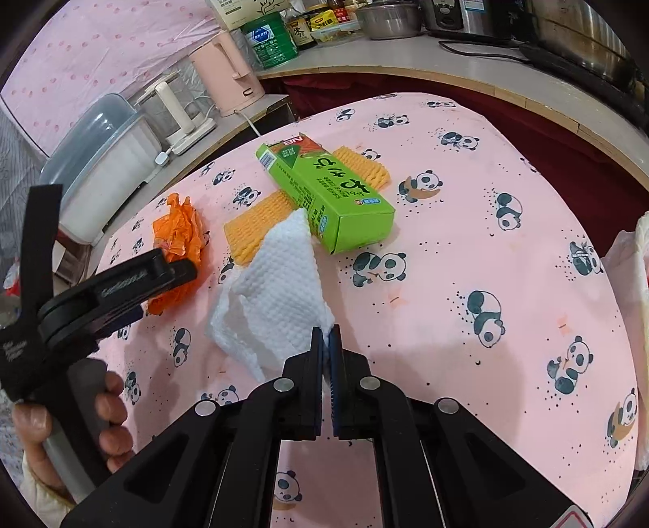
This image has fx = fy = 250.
Q1. I need the actual distance from the spot at x=451, y=306 to the pink kettle located at x=227, y=77, not the on-screen one. Report lengths in cm. A rough figure will do.
A1. The pink kettle located at x=227, y=77 lies at a distance from the spot at x=451, y=306 of about 71 centimetres.

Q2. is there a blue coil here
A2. no

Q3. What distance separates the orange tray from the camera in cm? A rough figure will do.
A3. I can't spot any orange tray.

Q4. What distance separates the white paper towel from the camera in cm? A rough figure will do.
A4. From the lens, the white paper towel is about 14 centimetres away.

Q5. Check: the green carton located at x=328, y=195 nearer than 30 centimetres to camera?
A5. yes

